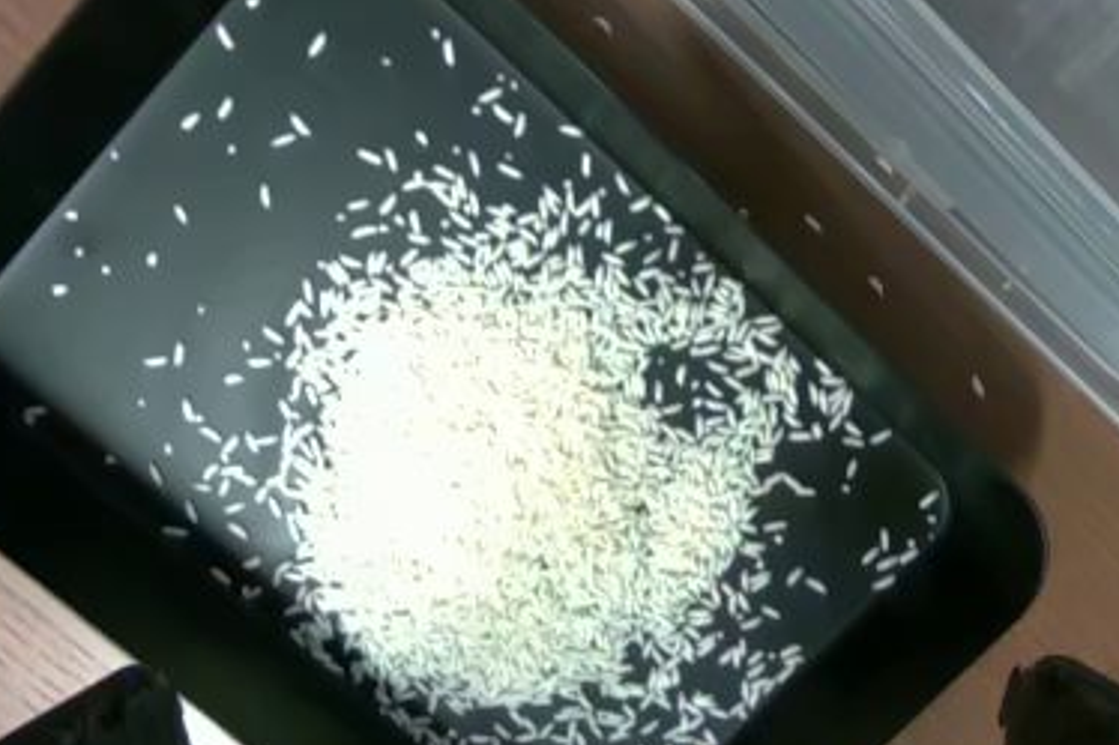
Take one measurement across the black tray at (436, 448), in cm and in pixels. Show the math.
Actual span ≈ 19.9 cm
Endpoints: (217, 718), (672, 159)
Span in the image = √((672 − 217)² + (718 − 159)²) = 721 px
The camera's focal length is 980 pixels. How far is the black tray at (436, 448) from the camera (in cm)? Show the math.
Depth = focal length × actual span / span in the image = 980 × 19.9 / 721 = 27.0 cm
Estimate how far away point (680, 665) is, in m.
0.293
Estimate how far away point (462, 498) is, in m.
0.281
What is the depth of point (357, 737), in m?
0.290
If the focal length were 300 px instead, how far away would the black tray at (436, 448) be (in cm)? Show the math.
Depth = focal length × actual span / span in the image = 300 × 19.9 / 721 = 8.3 cm
